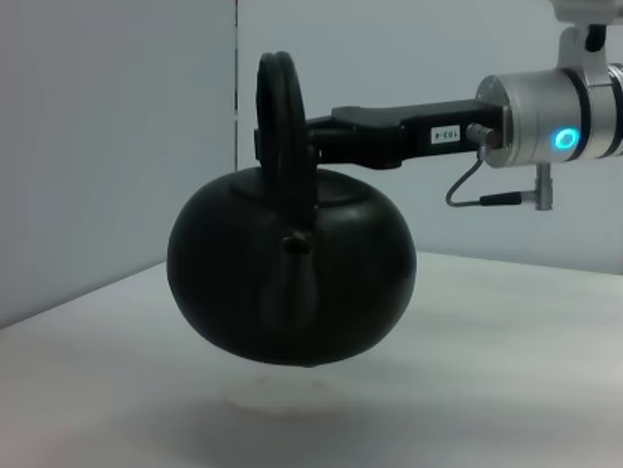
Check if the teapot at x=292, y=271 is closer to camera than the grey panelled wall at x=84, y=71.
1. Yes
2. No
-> 1
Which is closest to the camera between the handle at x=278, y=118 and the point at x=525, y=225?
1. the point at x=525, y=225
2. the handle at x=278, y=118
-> 2
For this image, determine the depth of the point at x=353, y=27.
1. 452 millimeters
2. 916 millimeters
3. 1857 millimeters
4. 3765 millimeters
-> 2
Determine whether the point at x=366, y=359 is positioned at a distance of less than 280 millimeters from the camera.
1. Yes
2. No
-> 2
